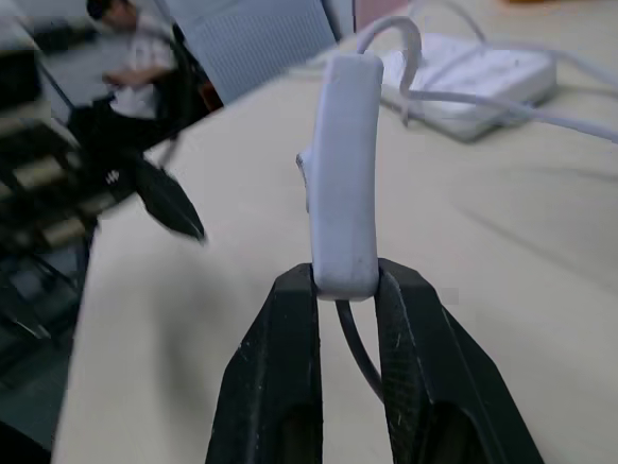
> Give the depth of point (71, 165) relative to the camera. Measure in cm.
Roughly 19.9 centimeters
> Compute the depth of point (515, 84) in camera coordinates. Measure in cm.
Roughly 29.9 centimeters
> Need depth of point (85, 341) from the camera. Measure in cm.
Roughly 32.2 centimeters
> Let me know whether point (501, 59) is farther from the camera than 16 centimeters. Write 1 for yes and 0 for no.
1
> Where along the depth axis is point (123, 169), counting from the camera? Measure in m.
Roughly 0.220 meters
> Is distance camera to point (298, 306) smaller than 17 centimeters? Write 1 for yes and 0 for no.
1
